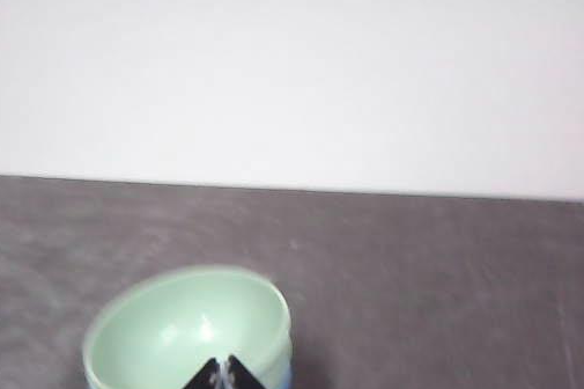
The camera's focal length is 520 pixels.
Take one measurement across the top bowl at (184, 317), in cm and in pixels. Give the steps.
Actual size ~ 13.2 cm
Edges: (85, 365), (288, 314)
Apparent size = sqrt((288 - 85)**2 + (365 - 314)**2) = 209 px
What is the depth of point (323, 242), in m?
0.63
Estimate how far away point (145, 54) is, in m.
0.74
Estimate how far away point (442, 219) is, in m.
0.66
